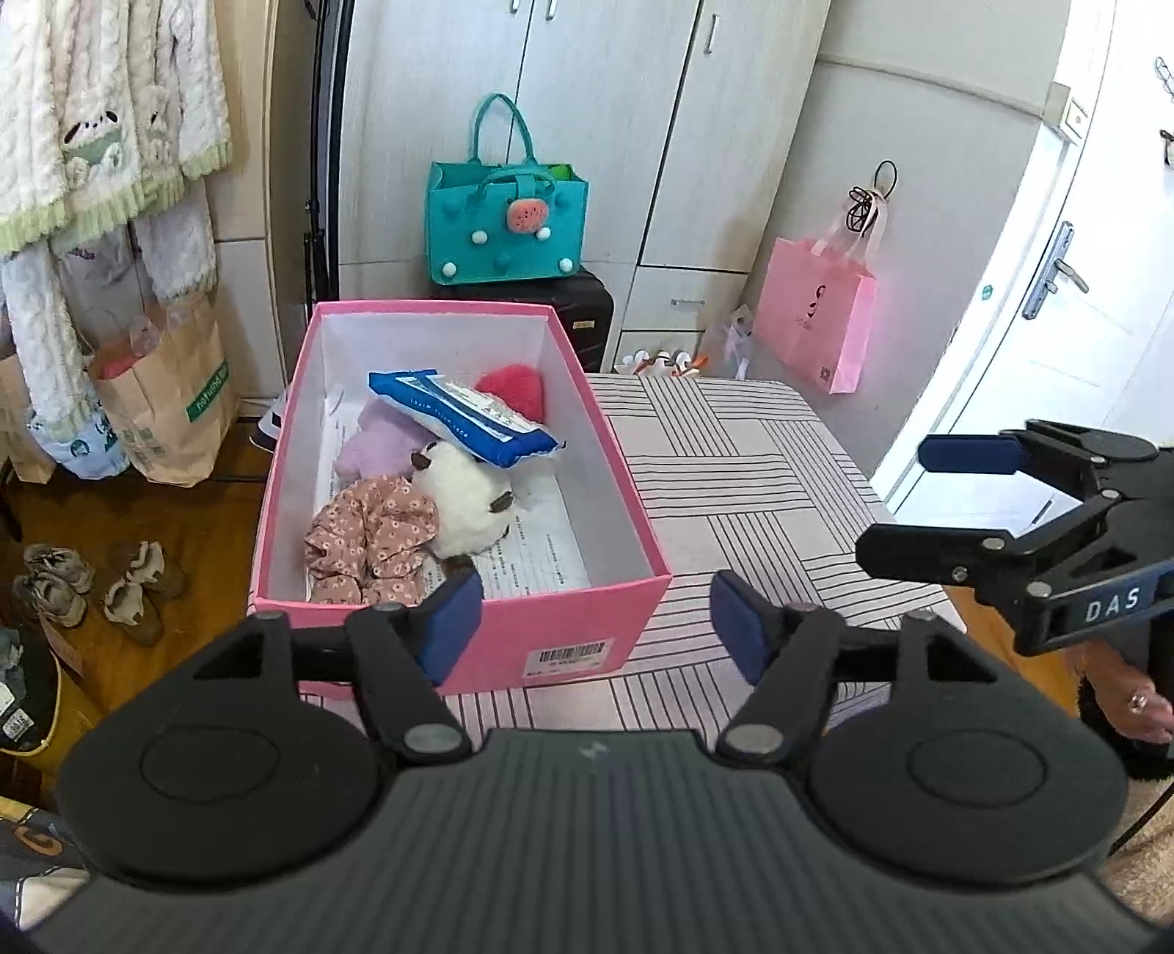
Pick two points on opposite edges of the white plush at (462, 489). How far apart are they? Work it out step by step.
Physical span ≈ 7.6 cm
Edges: (451, 444), (478, 554)
Span in pixels = √((478 − 451)² + (554 − 444)²) = 113 px
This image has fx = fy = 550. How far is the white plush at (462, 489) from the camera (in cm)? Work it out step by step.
Distance = focal length × physical span / span in pixels = 550 × 7.6 / 113 = 37.0 cm
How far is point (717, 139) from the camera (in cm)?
109.3
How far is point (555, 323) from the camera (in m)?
0.45
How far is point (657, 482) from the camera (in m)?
0.49
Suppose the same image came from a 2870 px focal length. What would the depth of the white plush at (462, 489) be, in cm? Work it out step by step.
Distance = focal length × physical span / span in pixels = 2870 × 7.6 / 113 = 193.0 cm
